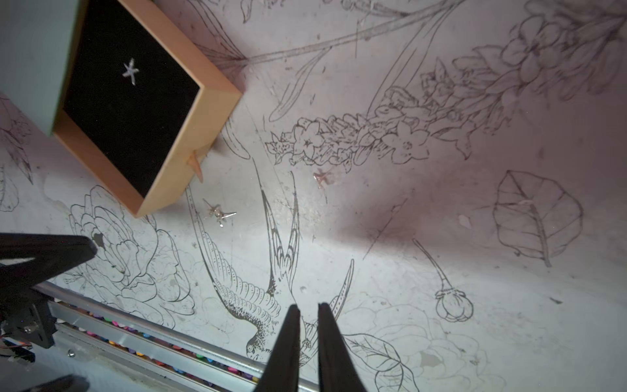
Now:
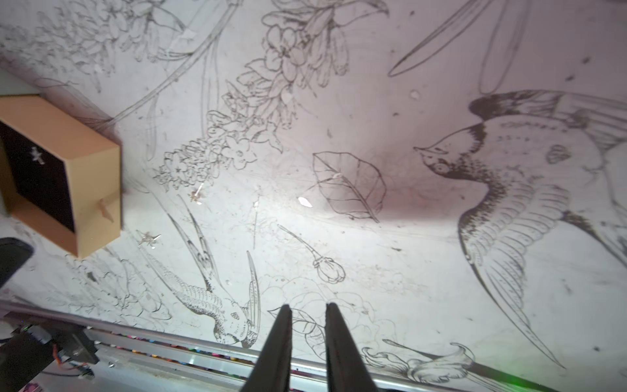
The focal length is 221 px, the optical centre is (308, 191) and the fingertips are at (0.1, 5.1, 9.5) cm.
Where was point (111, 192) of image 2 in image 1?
[204, 144]
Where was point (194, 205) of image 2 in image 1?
[307, 189]
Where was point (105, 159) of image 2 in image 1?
[225, 103]
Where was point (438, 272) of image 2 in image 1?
[595, 337]
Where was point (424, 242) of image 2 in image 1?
[594, 301]
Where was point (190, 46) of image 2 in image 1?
[410, 5]
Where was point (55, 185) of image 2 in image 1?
[137, 115]
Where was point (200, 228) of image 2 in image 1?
[300, 219]
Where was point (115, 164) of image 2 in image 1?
[227, 113]
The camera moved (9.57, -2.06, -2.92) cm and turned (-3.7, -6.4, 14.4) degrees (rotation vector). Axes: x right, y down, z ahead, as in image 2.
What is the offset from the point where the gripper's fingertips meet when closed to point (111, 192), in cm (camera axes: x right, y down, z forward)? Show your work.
Same point in image 1: (204, 144)
Lens distortion: small
Corrected for the turn = (204, 144) rotated by (3.7, 6.4, -14.4) degrees = (222, 155)
Parallax in x = 222 - 111 = 111 px
Pixels from centre = 222 - 308 = -86 px
Depth = (focal length * move right - pixels from centre * move ahead) / parallax = (221 * 9.57 - (-86) * (-2.92)) / 111 = (2114.97 - 251.12) / 111 = 1863.85 / 111 = 16.8 cm
Right of the camera = (x - centre x) * depth / focal length = (111 - 308) * 16.8 / 221 = -15.0 cm
Down from the camera = (y - centre y) * depth / focal length = (192 - 191) * 16.8 / 221 = 0.1 cm
Offset = (right, down, depth) - fingertips = (-15.0, 0.1, 16.8) - (0.1, 5.1, 9.5) = (-15.1, -5.0, 7.3) cm
Between the fingers? no
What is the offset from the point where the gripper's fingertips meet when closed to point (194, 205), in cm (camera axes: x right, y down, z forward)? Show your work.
Same point in image 1: (307, 189)
Lens distortion: small
Corrected for the turn = (307, 189) rotated by (3.7, 6.4, -14.4) degrees = (329, 172)
Parallax in x = 329 - 194 = 135 px
Pixels from centre = 329 - 308 = 21 px
Depth = (focal length * move right - pixels from centre * move ahead) / parallax = (221 * 9.57 - 21 * (-2.92)) / 135 = (2114.97 - (-61.32)) / 135 = 2176.29 / 135 = 16.1 cm
Right of the camera = (x - centre x) * depth / focal length = (194 - 308) * 16.1 / 221 = -8.3 cm
Down from the camera = (y - centre y) * depth / focal length = (205 - 191) * 16.1 / 221 = 1.0 cm
Offset = (right, down, depth) - fingertips = (-8.3, 1.0, 16.1) - (0.1, 5.1, 9.5) = (-8.4, -4.1, 6.6) cm
Between the fingers? no
